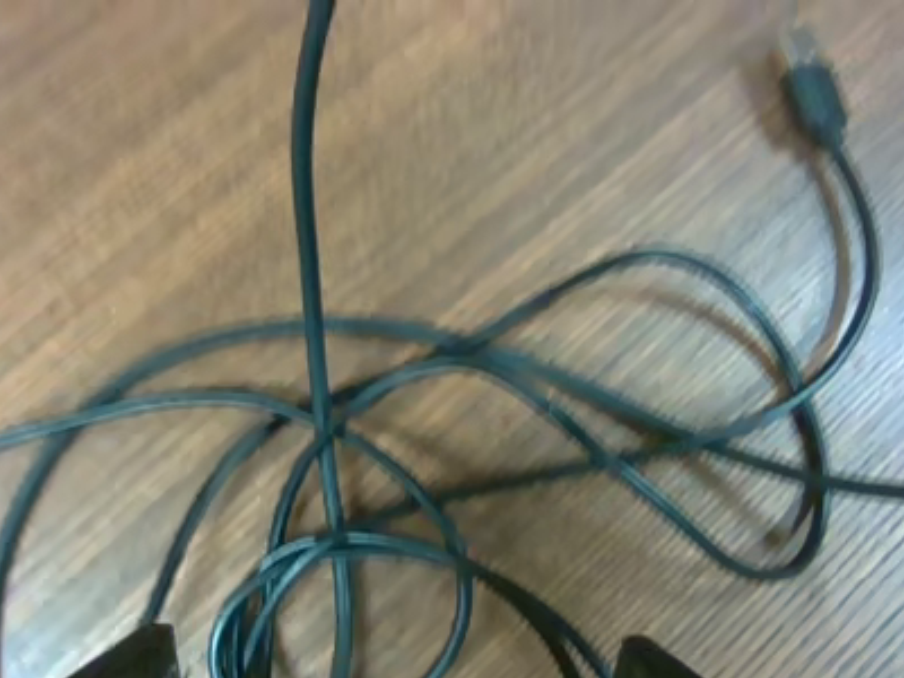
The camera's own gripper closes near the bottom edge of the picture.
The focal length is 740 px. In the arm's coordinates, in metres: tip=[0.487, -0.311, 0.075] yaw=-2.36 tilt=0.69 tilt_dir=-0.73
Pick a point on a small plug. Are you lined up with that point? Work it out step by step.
Small plug: at (807, 80)
Going straight down, the gripper lands at: (417, 629)
Offset right in the image ≈ 0.103 m
Offset up in the image ≈ 0.142 m
Image right, in the arm's axes = (cos(yaw), sin(yaw)) = (cos(-2.36), sin(-2.36)) = (-0.710, -0.704)
Image up, in the arm's axes = (-sin(yaw), cos(yaw)) = (0.704, -0.710)
Move = offset right × image right + offset up × image up = 0.103 × (-0.710, -0.704) + 0.142 × (0.704, -0.710) = (0.027, -0.173) m
Goal = tip + move = (0.487, -0.311) + (0.027, -0.173) = (0.514, -0.484) m
Length of the move = √(0.027² + (-0.173)²) = 0.175 m
Lined up (within 0.02 m)? 0.175 ≥ 0.02, so no
